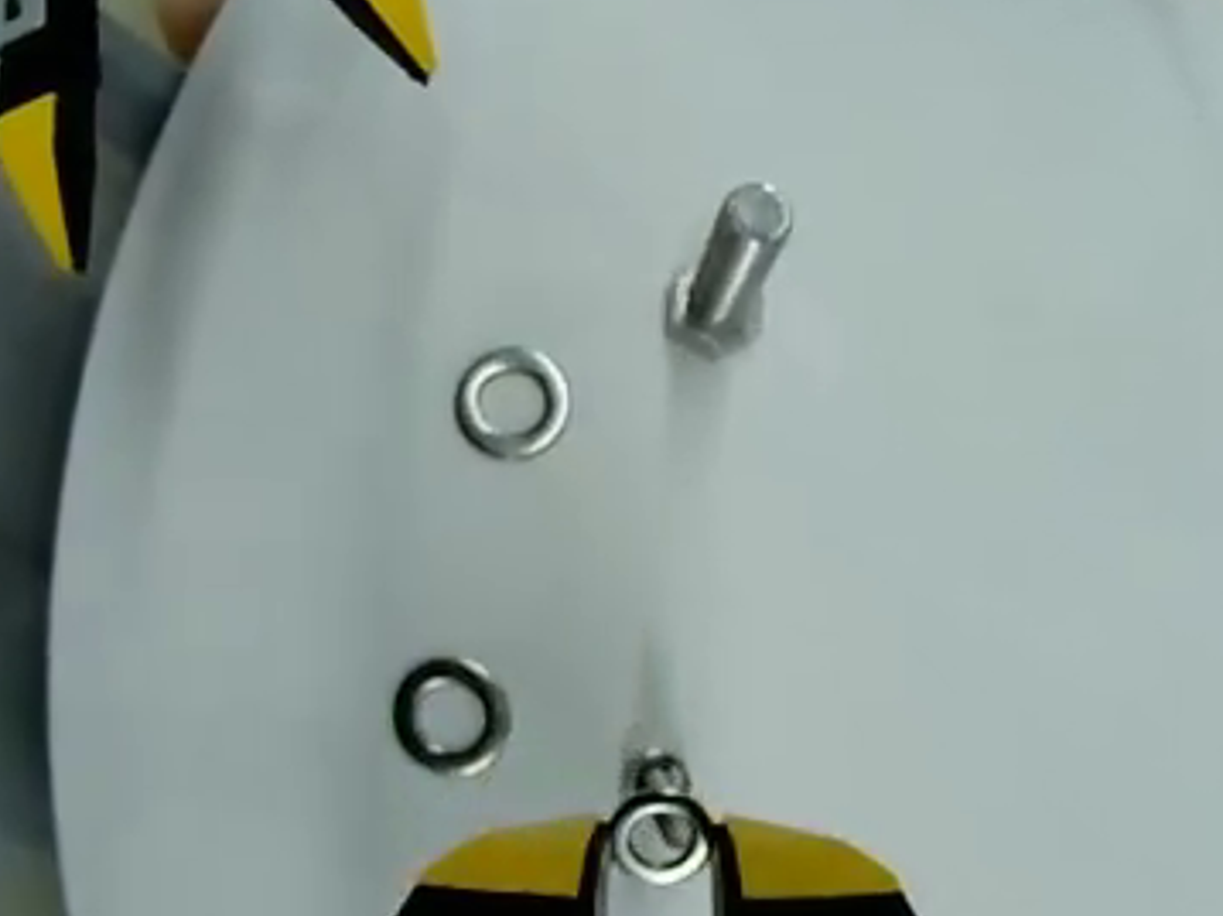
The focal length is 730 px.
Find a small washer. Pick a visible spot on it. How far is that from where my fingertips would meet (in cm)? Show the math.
Where the fingertips would meet: at (652, 838), depth ≈ 12.5 cm
Small washer: at (510, 364), depth ≈ 22.5 cm
Ahead = object depth − fingertip depth = 22.5 − 12.5 = 10.0 cm
Right of the fingertips ≈ -4.2 cm
Down from the fingertips ≈ -10.7 cm
Straight-line distance = √(ahead² + right² + down²) = √(10.0² + (-4.2)² + (-10.7)²) = 15.2 cm
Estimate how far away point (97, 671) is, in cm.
20.0
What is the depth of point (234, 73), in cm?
23.9
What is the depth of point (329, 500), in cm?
21.6
